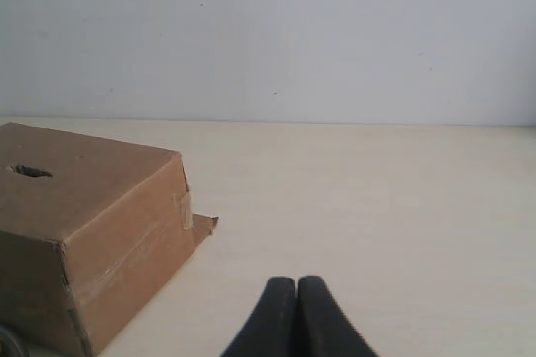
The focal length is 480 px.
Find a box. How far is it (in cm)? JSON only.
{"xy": [78, 228], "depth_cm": 30.6}
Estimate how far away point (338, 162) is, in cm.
59.5
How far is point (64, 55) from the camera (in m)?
0.69
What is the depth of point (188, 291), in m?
0.40
